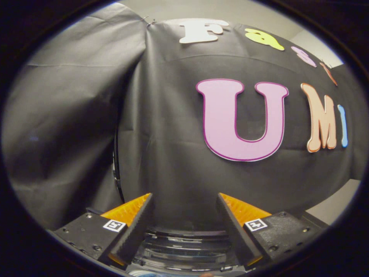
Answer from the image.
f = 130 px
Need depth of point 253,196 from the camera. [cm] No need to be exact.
~35 cm
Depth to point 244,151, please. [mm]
~357 mm
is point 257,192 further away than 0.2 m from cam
yes
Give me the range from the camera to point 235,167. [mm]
~366 mm
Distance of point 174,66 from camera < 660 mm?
yes
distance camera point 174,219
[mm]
~401 mm
